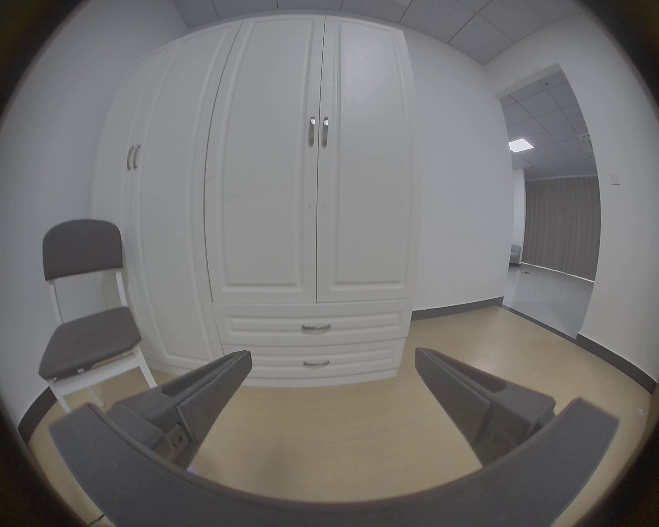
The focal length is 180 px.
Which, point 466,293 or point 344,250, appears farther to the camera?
point 466,293

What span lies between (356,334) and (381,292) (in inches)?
7.71

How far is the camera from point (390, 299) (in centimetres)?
67.8

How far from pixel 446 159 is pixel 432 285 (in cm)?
103.1

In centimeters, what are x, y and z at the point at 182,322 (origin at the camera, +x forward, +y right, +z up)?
(59.7, -61.8, -24.7)

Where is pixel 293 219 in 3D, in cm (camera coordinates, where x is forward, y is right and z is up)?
(58.1, -11.9, 14.8)

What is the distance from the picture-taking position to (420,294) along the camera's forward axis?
1330 millimetres

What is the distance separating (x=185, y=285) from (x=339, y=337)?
639 millimetres

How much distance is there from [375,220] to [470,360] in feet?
3.373

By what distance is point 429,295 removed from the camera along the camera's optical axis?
1344 millimetres

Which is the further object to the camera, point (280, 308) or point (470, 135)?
point (470, 135)

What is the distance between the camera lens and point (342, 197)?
0.584 metres

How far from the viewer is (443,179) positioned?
1.157 meters

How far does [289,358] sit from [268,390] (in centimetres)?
22.7

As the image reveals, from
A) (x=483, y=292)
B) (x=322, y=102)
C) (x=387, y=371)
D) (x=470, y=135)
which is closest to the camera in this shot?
(x=322, y=102)

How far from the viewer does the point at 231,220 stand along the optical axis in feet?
1.813

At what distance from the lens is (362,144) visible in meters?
0.552

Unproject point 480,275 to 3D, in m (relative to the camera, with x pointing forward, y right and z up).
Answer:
(1.389, 1.447, -0.108)

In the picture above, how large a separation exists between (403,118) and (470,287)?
155.2 cm

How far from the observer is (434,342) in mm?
1053

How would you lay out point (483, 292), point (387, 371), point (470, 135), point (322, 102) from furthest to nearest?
point (483, 292)
point (470, 135)
point (387, 371)
point (322, 102)

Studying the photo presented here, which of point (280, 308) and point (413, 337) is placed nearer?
point (280, 308)

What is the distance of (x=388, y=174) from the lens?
584mm
